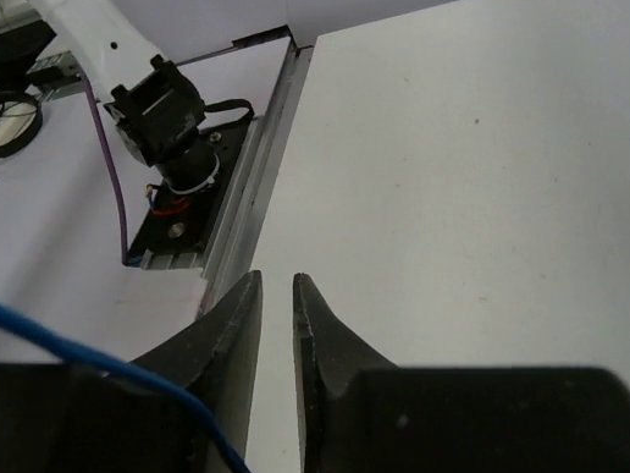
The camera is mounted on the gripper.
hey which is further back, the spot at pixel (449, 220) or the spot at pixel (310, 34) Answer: spot at pixel (310, 34)
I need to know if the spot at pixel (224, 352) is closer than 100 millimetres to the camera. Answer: yes
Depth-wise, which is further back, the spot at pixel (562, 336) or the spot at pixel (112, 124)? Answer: spot at pixel (112, 124)
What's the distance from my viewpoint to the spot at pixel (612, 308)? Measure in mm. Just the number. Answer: 317
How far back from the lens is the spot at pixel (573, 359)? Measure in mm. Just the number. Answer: 305
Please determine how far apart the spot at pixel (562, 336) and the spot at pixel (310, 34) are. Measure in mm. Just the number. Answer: 586
